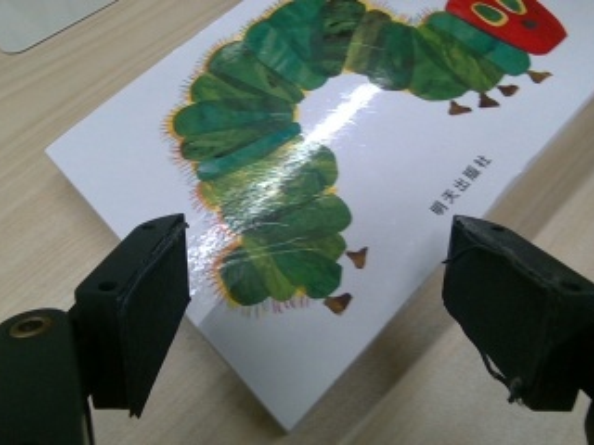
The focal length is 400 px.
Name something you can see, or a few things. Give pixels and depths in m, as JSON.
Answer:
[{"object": "cover", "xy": [312, 286], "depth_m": 0.099}]

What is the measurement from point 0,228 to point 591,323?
7.15 inches

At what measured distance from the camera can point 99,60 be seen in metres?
0.197

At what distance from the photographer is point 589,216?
14.6cm

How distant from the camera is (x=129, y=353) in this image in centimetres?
6.5

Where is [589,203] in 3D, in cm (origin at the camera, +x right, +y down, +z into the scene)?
(10.6, -0.7, 14.9)

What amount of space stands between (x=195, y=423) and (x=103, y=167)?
91 mm

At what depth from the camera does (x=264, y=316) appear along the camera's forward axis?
0.367 feet

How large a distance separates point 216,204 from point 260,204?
0.048 feet

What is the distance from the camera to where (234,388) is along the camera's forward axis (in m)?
0.120

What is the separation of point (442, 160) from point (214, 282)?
8.0cm

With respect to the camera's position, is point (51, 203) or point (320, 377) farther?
point (51, 203)

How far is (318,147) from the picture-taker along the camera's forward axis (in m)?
0.135

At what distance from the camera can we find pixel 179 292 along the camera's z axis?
89mm

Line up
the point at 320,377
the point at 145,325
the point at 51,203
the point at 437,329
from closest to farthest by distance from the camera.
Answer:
the point at 145,325 < the point at 320,377 < the point at 437,329 < the point at 51,203

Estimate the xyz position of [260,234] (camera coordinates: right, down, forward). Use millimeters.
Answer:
(-11, 4, 123)

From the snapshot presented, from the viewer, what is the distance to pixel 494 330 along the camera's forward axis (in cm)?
8.1

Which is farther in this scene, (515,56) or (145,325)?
(515,56)
